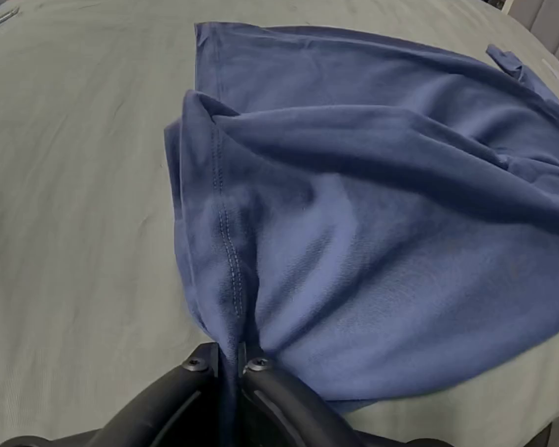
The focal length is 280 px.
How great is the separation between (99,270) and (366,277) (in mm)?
135

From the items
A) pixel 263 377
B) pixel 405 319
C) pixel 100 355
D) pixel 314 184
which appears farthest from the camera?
pixel 314 184

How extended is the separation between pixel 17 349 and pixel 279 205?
0.541ft

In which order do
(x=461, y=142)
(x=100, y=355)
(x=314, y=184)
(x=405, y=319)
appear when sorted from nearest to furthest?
(x=100, y=355) < (x=405, y=319) < (x=314, y=184) < (x=461, y=142)

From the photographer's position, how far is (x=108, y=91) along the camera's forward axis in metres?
0.179

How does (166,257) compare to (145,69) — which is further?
(145,69)

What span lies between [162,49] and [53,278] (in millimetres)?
215

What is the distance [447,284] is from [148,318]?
0.511 ft

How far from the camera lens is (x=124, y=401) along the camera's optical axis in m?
0.097

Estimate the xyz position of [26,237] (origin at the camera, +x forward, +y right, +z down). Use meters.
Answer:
(0.119, -0.149, 0.009)

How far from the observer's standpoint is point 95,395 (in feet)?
0.310

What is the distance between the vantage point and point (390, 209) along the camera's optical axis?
15.1 centimetres

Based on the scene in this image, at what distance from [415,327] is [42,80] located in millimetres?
362

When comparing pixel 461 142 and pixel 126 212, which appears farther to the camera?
pixel 461 142

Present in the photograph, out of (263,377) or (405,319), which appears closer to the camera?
(263,377)

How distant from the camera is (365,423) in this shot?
118 millimetres

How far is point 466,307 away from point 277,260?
112 mm

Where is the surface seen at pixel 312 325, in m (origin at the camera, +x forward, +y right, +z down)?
(0.124, 0.016, 0.046)

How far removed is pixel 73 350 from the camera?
0.330 ft

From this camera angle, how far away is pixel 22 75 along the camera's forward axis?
18.8 cm

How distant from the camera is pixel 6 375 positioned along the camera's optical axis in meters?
0.084

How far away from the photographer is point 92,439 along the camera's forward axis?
4.3 cm

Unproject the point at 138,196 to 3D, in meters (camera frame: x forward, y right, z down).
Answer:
(0.142, -0.078, -0.015)
